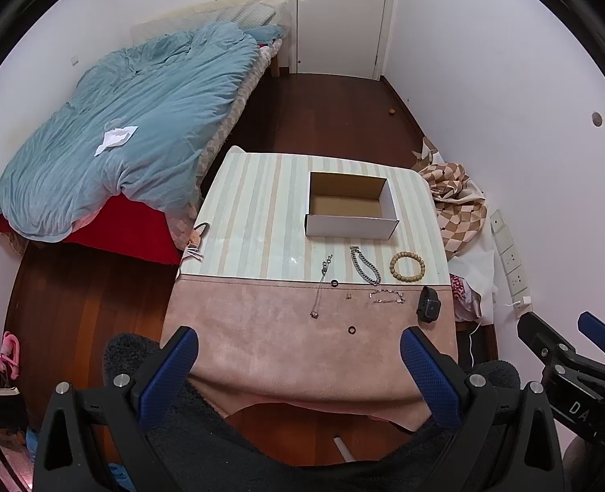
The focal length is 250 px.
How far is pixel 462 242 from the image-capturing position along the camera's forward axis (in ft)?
2.609

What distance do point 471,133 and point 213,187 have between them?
1172 mm

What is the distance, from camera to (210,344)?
0.386 meters

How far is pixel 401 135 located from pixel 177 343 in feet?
5.959

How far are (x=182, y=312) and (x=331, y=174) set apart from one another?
16.32 inches

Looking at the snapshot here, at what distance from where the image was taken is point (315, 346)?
0.394 meters

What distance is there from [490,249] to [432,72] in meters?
1.181

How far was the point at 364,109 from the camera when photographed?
1.686 m

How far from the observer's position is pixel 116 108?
68.5 centimetres

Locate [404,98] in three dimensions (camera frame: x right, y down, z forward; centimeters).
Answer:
(84.5, -121.9, 163.8)

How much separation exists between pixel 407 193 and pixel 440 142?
96.8 centimetres

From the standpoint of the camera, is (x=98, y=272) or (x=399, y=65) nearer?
(x=98, y=272)

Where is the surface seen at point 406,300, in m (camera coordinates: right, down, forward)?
(0.203, 0.104, 0.439)

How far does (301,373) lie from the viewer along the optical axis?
368mm

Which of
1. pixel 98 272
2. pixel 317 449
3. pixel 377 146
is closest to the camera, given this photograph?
pixel 317 449

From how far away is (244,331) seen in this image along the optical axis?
402 mm

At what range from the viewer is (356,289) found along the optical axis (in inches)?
17.73

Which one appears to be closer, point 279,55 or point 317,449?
point 317,449

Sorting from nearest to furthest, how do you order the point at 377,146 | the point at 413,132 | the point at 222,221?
the point at 222,221
the point at 377,146
the point at 413,132

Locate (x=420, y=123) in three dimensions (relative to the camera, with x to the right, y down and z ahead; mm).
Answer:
(841, -878, 1454)

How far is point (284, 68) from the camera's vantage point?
2037mm

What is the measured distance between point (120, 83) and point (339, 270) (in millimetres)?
1778

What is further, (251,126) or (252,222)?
(251,126)
